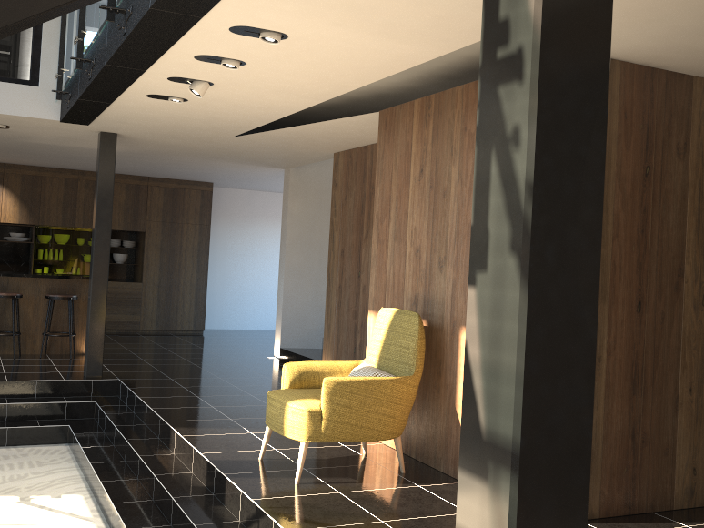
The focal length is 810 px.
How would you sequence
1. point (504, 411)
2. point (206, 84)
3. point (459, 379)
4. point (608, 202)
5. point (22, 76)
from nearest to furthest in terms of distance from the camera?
point (504, 411) < point (608, 202) < point (459, 379) < point (206, 84) < point (22, 76)

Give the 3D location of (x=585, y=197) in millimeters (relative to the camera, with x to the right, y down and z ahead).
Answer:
(420, -121, 1451)

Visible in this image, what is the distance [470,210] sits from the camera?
544 cm

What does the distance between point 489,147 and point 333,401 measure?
3.84 meters

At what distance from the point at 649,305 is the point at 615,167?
87cm

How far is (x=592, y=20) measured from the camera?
4.75ft

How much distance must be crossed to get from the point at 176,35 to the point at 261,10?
744 mm

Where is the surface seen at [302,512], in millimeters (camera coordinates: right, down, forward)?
(-278, 1392, 4550)

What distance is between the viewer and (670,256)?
16.2ft

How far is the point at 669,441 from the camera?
16.4ft

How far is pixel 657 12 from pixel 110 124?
5.92 m

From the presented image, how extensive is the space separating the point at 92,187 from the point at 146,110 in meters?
6.60

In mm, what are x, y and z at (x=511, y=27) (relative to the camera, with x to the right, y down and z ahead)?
(291, -430, 1459)

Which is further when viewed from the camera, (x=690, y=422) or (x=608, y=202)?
(x=690, y=422)

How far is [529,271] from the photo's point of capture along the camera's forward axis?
1401 millimetres

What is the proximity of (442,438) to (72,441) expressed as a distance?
3.99 metres

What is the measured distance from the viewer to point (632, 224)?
481 centimetres

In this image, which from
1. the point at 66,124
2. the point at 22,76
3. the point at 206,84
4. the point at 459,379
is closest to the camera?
the point at 459,379

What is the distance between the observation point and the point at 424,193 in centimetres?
600

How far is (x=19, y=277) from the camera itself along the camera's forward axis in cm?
1034

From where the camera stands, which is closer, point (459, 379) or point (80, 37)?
point (459, 379)

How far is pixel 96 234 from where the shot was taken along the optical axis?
347 inches
